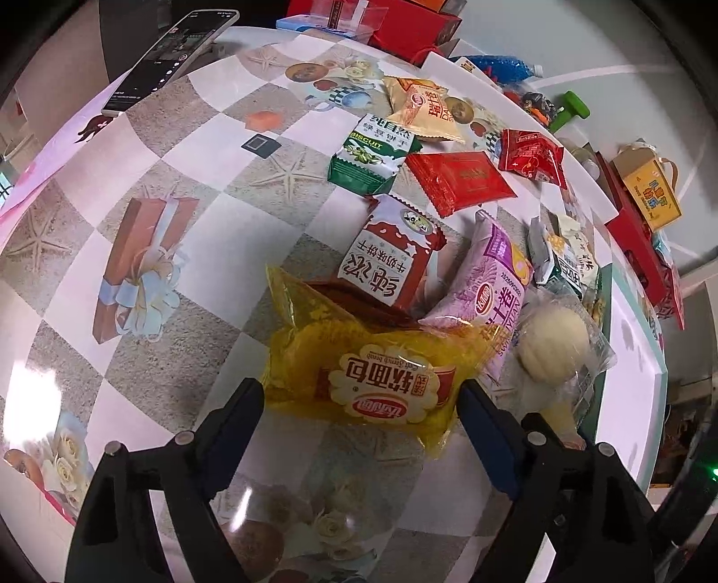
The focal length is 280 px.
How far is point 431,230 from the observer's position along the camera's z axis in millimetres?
150

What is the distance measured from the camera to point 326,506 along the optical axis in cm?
11.8

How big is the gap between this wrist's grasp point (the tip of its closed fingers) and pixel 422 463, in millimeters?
66

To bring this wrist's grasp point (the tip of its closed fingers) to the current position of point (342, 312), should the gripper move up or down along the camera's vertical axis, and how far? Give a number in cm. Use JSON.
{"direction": "up", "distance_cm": 3.3}

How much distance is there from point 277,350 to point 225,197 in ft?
0.347

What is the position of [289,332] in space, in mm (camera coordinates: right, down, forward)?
(-27, 9, 108)

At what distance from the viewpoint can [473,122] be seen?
0.246 m

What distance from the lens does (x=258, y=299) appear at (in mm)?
138

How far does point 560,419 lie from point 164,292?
277mm

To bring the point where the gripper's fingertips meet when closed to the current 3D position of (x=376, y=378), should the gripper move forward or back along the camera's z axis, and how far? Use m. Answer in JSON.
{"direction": "back", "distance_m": 0.028}

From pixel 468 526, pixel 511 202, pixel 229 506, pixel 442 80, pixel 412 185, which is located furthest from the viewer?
pixel 442 80

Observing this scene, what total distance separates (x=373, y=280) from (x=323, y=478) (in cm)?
10.4

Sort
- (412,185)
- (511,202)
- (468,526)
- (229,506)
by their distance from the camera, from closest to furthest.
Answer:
(229,506) → (468,526) → (412,185) → (511,202)

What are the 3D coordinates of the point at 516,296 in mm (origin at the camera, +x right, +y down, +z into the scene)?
(94, -7, 145)

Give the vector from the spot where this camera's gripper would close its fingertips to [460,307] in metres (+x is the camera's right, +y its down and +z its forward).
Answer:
(0.053, -0.035, 0.005)

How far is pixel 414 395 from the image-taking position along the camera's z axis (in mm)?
103

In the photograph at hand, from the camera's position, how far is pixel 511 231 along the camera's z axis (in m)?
0.215

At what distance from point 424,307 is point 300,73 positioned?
26.1 centimetres

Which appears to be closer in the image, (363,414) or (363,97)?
(363,414)

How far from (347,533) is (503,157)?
1.177ft

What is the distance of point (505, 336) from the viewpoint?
0.457ft

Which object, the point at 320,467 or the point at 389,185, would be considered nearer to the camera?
the point at 320,467

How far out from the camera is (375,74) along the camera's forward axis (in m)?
0.225

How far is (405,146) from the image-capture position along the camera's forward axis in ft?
0.552

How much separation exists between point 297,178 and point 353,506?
0.200m

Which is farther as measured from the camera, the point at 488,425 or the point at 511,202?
the point at 511,202

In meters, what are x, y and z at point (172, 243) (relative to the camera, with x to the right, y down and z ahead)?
(-0.108, -0.038, 0.132)
